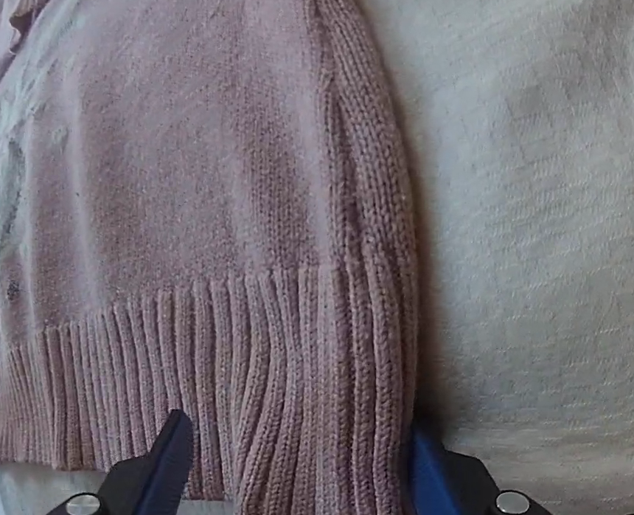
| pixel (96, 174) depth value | 7.5 inches. |
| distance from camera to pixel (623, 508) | 3.0 inches. |
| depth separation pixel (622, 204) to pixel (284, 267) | 1.9 inches. |
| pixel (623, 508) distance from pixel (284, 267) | 4.5 inches. |
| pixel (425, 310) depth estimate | 4.4 inches. |
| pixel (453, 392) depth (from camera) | 4.2 inches. |
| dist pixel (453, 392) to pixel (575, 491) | 1.6 inches. |
